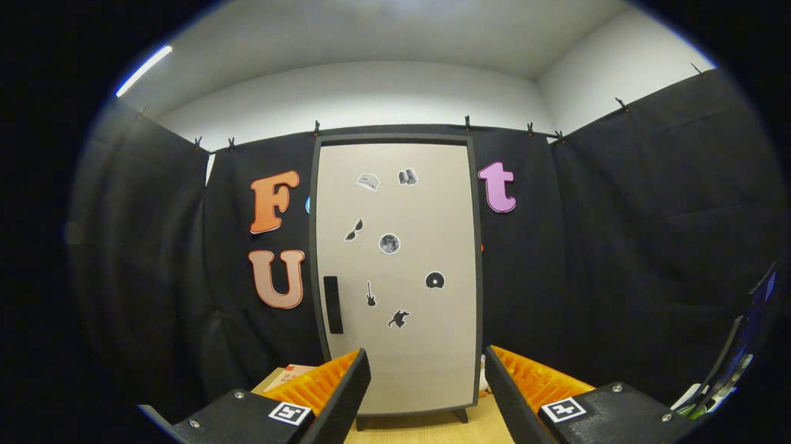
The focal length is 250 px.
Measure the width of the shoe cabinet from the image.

approximately 301 mm

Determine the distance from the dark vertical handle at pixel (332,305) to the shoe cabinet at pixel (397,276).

approximately 133 mm

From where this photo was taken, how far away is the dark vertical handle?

approximately 417 mm

